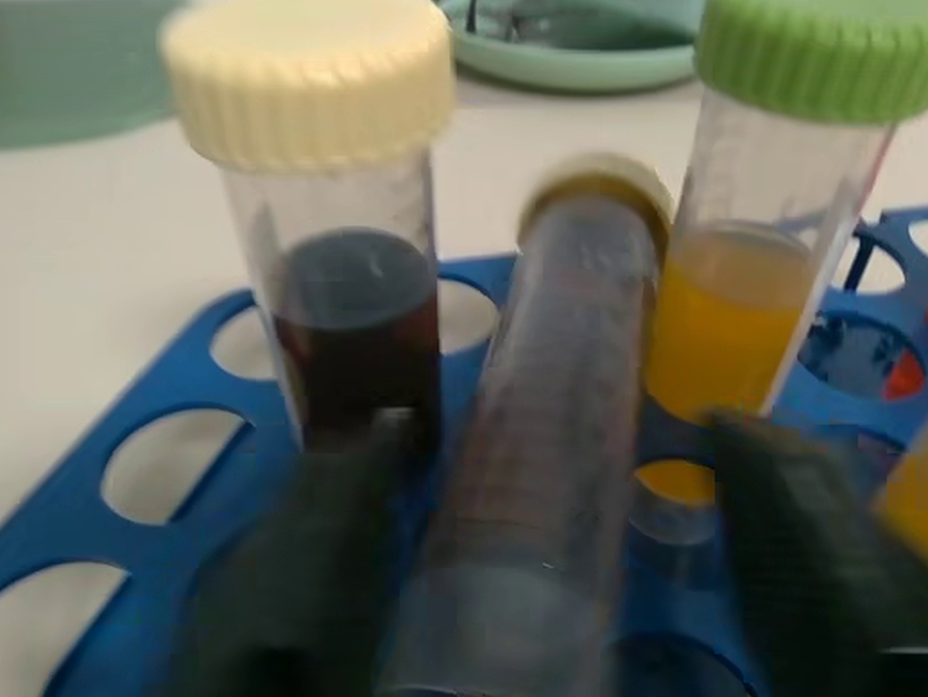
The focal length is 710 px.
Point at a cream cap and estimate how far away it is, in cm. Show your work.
Position in the image: (303, 76)
Edges: (173, 91), (450, 62)
Size in the image = √((450 − 173)² + (91 − 62)²) = 279 px
Real size ≈ 3.2 cm
Depth = focal length × real size / size in the image = 710 × 3.2 / 279 = 8.1 cm
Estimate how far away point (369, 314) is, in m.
0.102
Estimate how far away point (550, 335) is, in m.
0.117
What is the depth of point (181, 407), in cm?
13.7
